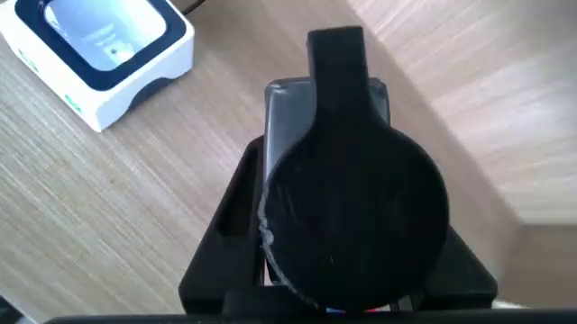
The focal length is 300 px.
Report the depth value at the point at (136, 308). It's roughly 9.8 in from the lens.
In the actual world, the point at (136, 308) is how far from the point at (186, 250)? Close to 2.3 in.
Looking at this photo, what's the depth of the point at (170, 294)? About 10.2 in.
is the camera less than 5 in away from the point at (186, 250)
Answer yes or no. no
